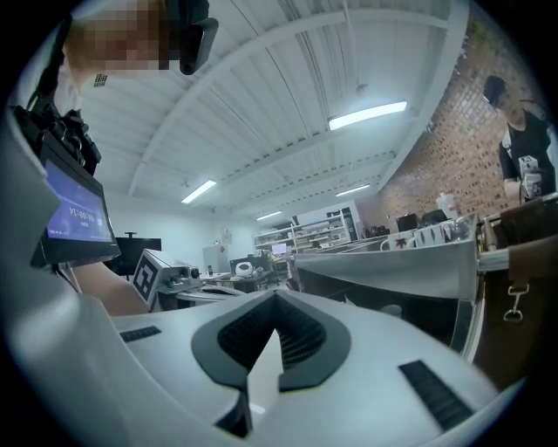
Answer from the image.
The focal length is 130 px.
Could you estimate how much farther the surface at (184,209) is from the camera than the shelf at pixel (393,271) in feet? Number only.
9.7
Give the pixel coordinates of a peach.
Not in view
So how far away from us is the surface at (282,222) in this picture in feet? Number only.
14.2
The surface at (292,176) — depth in feet? Number only.
9.8
